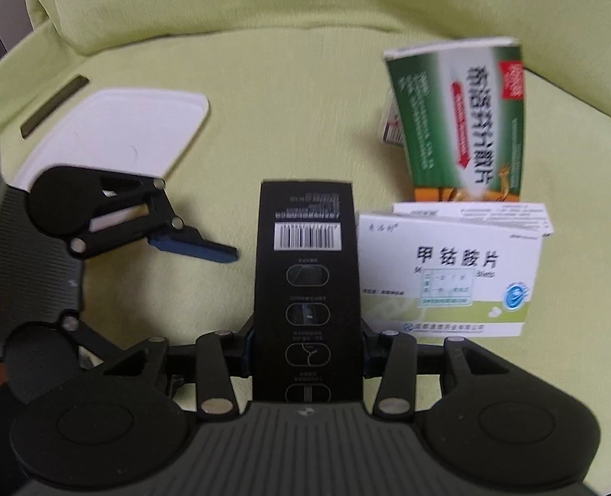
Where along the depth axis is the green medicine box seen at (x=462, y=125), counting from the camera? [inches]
6.0 inches

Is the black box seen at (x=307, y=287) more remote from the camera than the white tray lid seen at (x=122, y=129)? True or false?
false

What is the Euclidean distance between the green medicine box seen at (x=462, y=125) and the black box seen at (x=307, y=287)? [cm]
13.7 centimetres

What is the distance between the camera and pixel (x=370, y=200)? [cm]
22.7 centimetres

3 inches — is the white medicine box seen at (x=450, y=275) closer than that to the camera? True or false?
false

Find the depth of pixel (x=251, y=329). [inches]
4.2 inches

